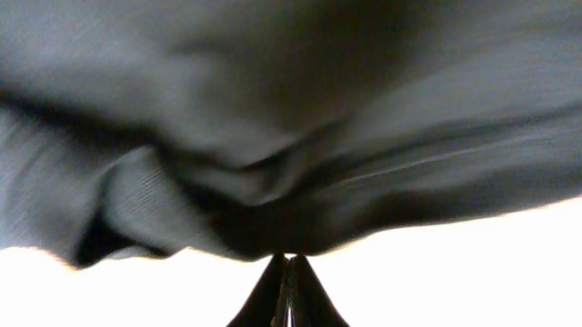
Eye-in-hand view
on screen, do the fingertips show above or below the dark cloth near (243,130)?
below

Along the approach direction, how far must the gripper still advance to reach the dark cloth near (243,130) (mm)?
27 mm

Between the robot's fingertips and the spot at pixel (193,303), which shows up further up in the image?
the robot's fingertips

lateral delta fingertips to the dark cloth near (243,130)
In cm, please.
left by 1.6 cm

